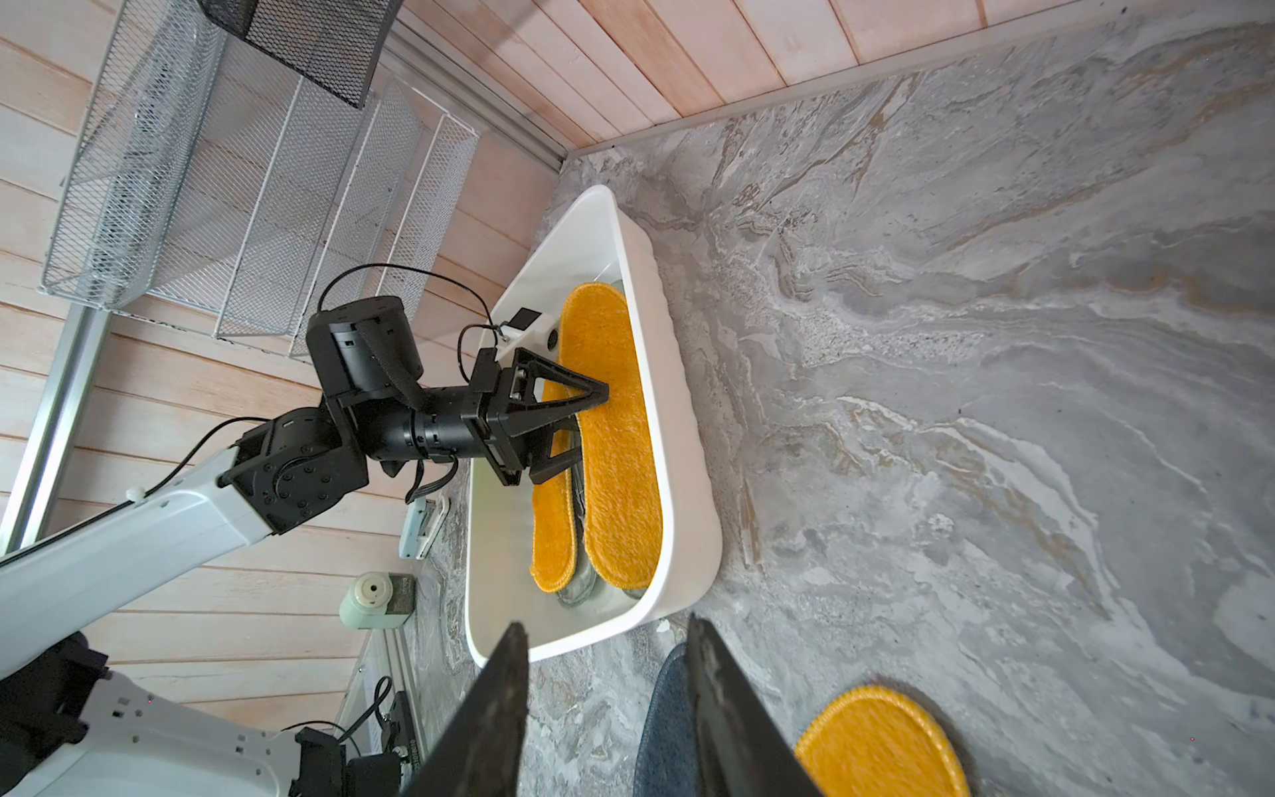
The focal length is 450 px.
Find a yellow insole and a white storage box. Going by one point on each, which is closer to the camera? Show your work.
Yellow insole: pixel (874, 748), depth ≈ 19.7 cm
White storage box: pixel (595, 247), depth ≈ 45.0 cm
Depths: 19.7 < 45.0
Closer to the camera: yellow insole
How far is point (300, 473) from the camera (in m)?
0.299
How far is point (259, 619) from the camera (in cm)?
68.4
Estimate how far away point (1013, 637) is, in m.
0.179
